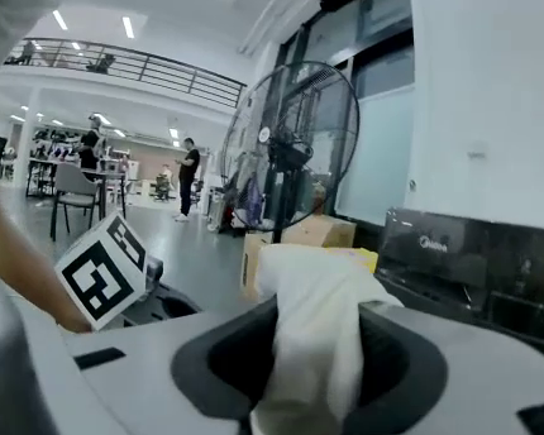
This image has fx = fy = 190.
From where the camera is, is pixel (227, 39) the more distant one compared to pixel (371, 161)?
=> yes
For pixel (475, 315) and pixel (392, 248), whose distance to the camera is larger?
=> pixel (392, 248)
From the camera's point of view, is pixel (171, 269) or pixel (435, 43) farther away?
=> pixel (171, 269)
What distance separates pixel (475, 315) from pixel (371, 161)?
=> 1.6 meters
please estimate depth for pixel (251, 41)
=> 3.8 meters
Tell me the distance between pixel (227, 39) and pixel (171, 269).
=> 5.7 meters
